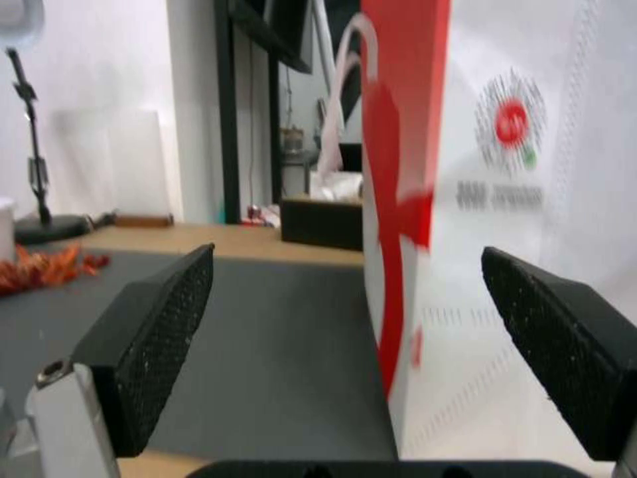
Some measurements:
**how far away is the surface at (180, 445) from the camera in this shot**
0.261 metres.

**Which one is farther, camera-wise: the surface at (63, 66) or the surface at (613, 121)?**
The surface at (63, 66).

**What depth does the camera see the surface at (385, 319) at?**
0.287 metres.

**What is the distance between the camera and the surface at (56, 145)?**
0.908 metres.

